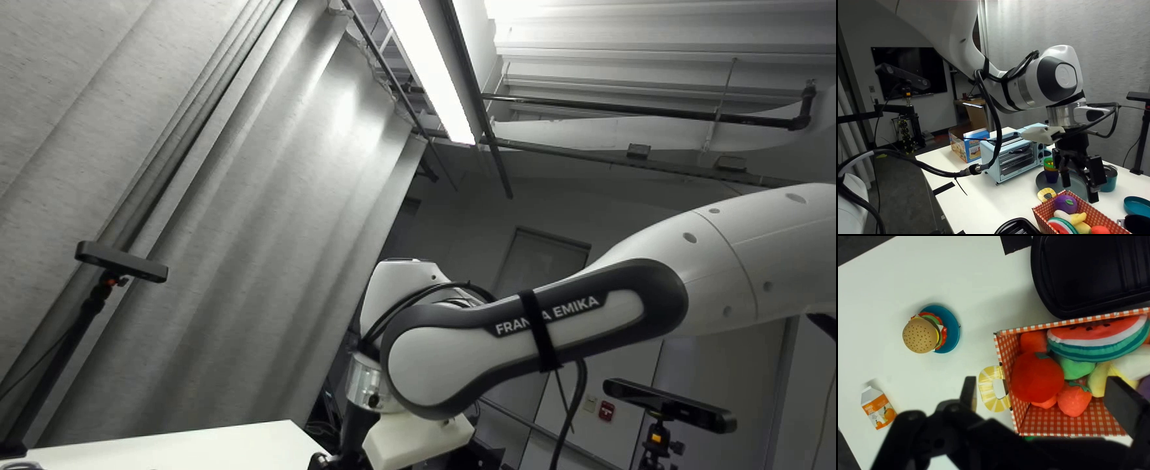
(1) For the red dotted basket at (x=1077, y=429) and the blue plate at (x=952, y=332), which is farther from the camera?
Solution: The blue plate
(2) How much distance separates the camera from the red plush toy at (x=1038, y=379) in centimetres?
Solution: About 33.9 cm
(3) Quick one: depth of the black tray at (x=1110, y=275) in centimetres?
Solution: About 37.4 cm
